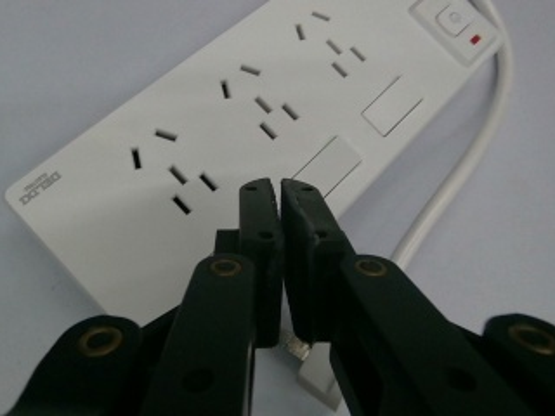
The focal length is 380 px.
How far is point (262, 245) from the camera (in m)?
0.078
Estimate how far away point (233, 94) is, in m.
0.147
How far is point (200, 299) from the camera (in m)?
0.064
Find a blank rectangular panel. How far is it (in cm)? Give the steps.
Pixel: (326, 163)
Endpoints: (316, 157), (339, 180)
Size in the image = √((339 − 316)² + (180 − 157)²) = 33 px
Physical size ≈ 1.3 cm
Distance = focal length × physical size / size in the image = 380 × 1.3 / 33 = 15.0 cm
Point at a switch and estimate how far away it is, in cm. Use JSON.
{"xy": [451, 18], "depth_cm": 17.5}
